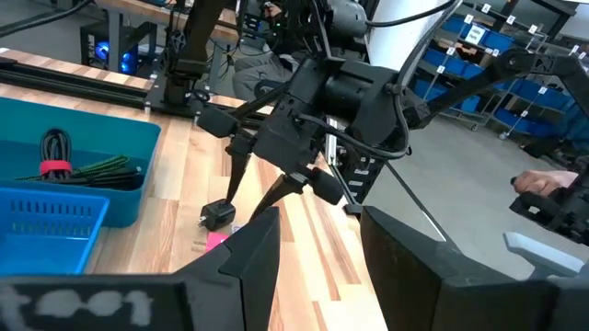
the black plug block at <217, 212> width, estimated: 52 mm
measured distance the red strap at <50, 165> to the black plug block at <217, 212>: 221 mm
